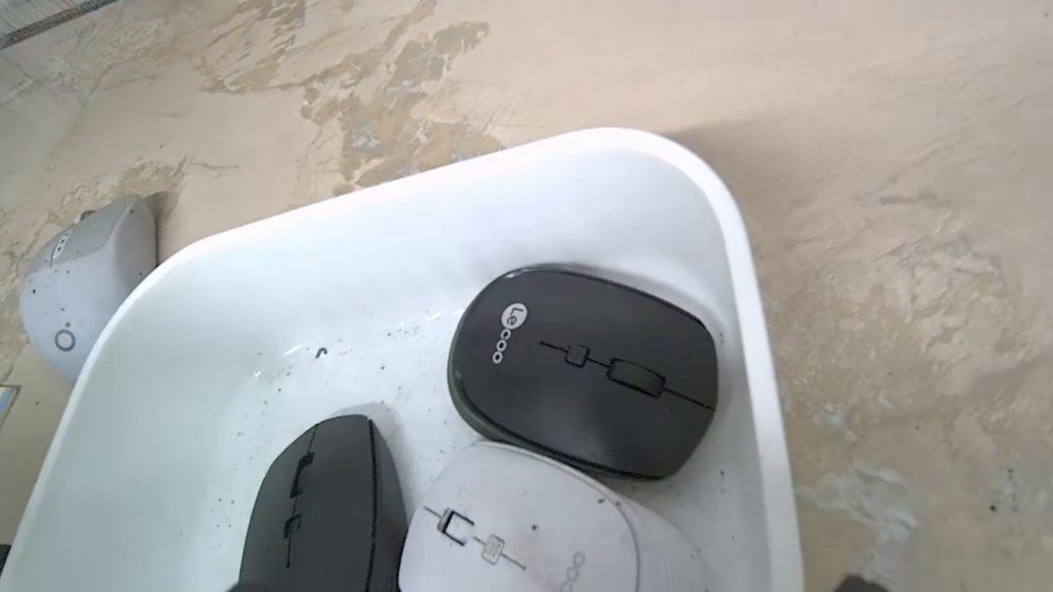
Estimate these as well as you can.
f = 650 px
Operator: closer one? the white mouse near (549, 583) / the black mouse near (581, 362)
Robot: That would be the white mouse.
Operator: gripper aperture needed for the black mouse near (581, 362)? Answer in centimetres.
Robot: 5.8 cm, roughly.
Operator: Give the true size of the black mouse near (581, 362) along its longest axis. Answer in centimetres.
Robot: I'd guess 9.3 cm.
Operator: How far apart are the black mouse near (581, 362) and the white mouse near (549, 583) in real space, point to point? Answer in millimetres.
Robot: Roughly 62 mm.
